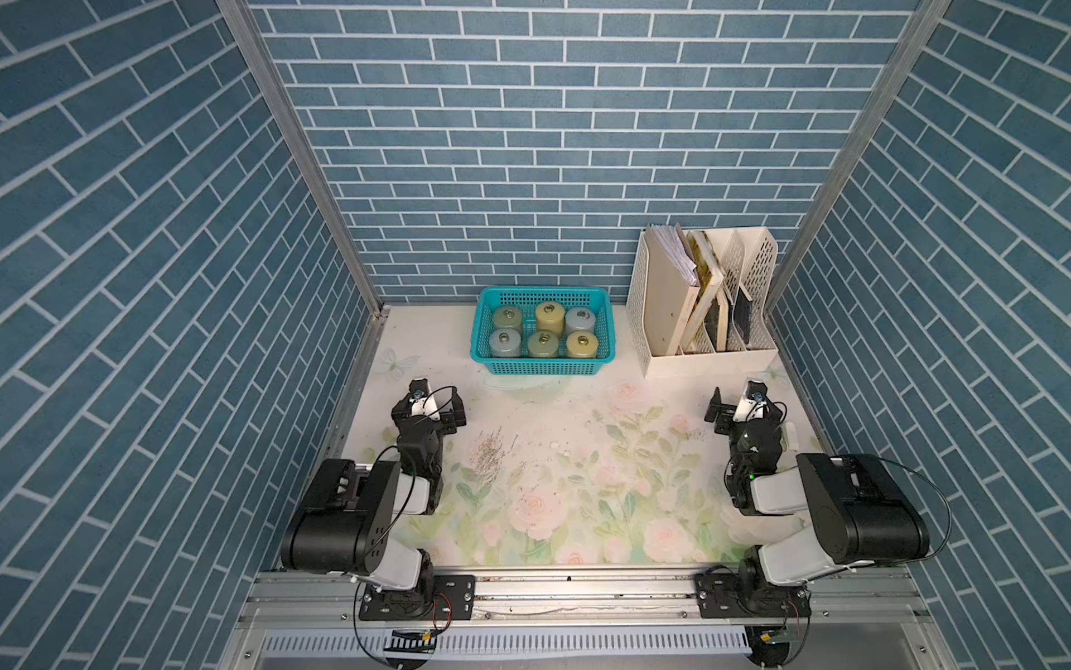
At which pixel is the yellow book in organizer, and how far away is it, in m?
(704, 276), 0.943 m
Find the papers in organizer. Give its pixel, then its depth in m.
(670, 239), 0.963 m
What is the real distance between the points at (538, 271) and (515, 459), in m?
0.532
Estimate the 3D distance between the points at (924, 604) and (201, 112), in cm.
151.0
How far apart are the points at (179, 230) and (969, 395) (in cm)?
125.3
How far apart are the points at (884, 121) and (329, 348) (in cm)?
134.0
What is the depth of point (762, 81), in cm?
81.4
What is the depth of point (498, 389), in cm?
105.1
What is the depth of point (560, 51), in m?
0.768
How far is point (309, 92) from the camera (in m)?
0.824
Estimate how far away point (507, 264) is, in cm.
116.3
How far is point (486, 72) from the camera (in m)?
0.797
